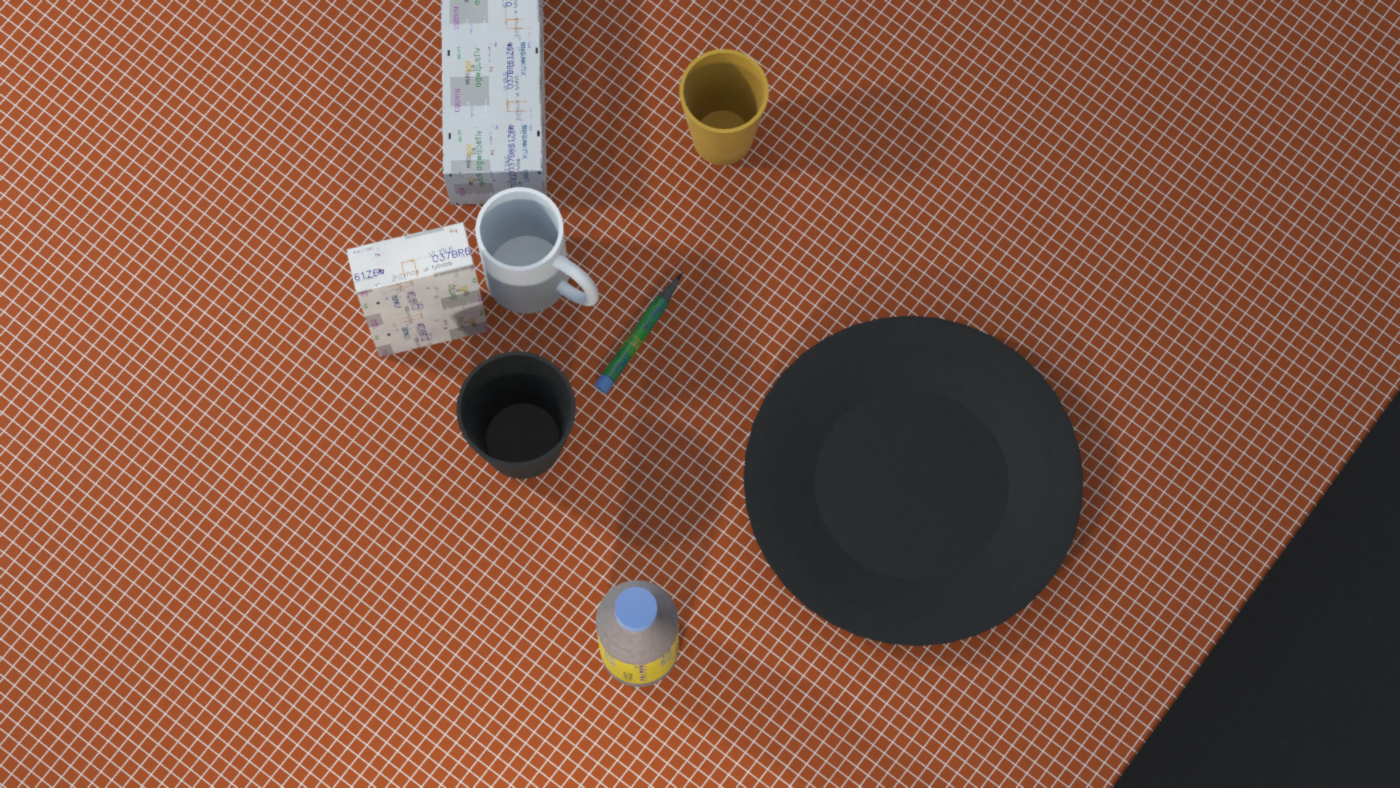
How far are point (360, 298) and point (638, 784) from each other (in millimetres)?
420

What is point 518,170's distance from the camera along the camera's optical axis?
231.8cm

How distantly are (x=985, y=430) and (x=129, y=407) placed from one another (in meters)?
0.663

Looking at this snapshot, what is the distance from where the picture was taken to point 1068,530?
2300 millimetres

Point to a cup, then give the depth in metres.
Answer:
[723,104], 2.396 metres

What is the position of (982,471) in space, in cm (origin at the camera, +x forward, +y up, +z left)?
(232.8, -6.0, -21.8)

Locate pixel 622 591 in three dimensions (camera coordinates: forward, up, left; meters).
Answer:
(2.179, -0.142, 0.056)

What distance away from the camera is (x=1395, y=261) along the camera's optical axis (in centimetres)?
237.9

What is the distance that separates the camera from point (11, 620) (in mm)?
2299

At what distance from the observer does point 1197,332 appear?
7.752 feet

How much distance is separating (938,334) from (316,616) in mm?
525

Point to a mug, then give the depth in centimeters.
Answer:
(528, 253), 237.4 centimeters

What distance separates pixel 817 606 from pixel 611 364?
0.249 metres

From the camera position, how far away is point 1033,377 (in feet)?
7.652

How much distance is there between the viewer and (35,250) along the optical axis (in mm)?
2377

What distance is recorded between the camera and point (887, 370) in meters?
2.344
